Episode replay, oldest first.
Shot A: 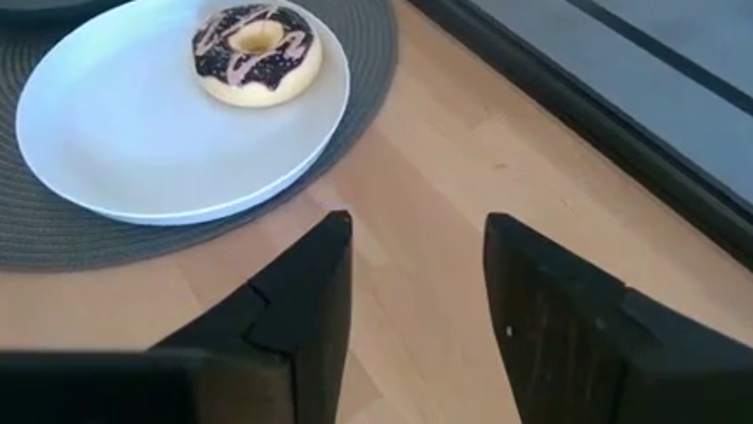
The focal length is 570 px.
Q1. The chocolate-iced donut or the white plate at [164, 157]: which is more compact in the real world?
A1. The chocolate-iced donut.

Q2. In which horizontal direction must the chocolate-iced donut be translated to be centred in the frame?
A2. Right.

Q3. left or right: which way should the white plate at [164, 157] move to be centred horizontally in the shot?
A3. Right.

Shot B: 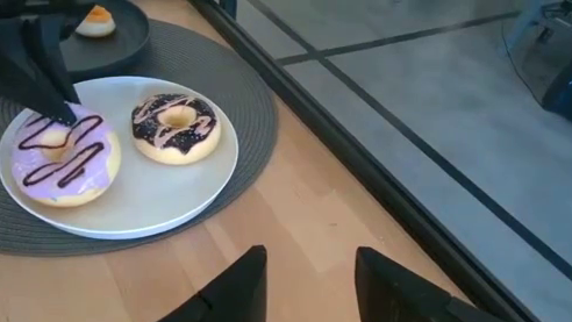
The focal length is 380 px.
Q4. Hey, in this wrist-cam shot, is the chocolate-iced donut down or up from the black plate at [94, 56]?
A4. Down.

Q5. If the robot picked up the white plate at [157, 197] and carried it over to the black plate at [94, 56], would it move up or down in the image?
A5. Up.

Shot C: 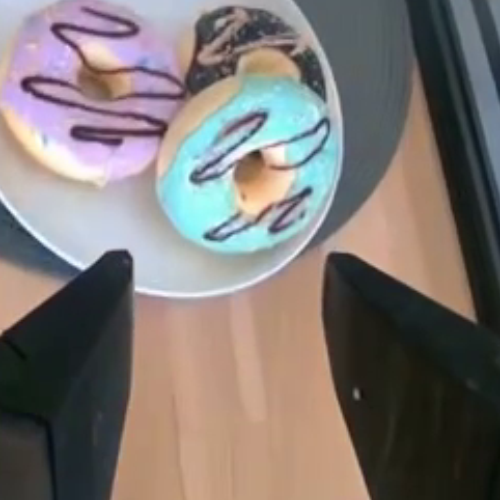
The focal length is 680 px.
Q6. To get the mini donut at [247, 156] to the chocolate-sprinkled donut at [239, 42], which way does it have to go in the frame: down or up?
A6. Up.

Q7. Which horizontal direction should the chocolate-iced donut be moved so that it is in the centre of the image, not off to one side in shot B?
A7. Right.

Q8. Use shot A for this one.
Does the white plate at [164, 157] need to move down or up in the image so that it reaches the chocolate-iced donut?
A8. Up.

